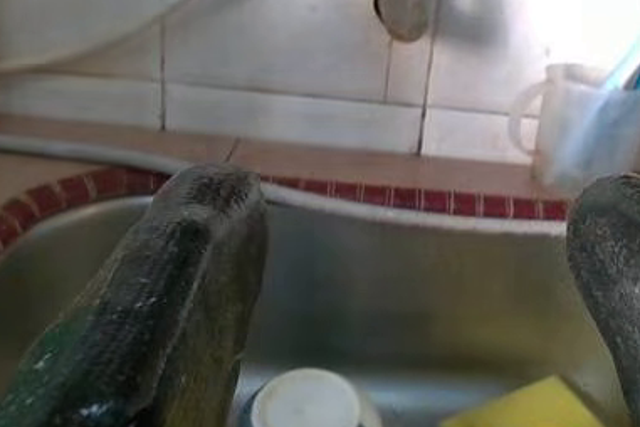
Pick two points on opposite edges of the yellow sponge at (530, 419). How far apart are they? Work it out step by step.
Real span ~ 9.5 cm
Endpoints: (457, 413), (605, 426)
Span in the image = sqrt((605 - 457)**2 + (426 - 413)**2) = 149 px
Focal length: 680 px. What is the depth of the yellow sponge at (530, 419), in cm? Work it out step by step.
Depth = focal length * real span / span in the image = 680 * 9.5 / 149 = 43.4 cm
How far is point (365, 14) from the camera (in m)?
0.477
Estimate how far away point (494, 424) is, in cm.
43.1
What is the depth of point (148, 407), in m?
0.057
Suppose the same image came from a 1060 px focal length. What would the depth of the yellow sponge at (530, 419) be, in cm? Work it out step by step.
Depth = focal length * real span / span in the image = 1060 * 9.5 / 149 = 67.6 cm
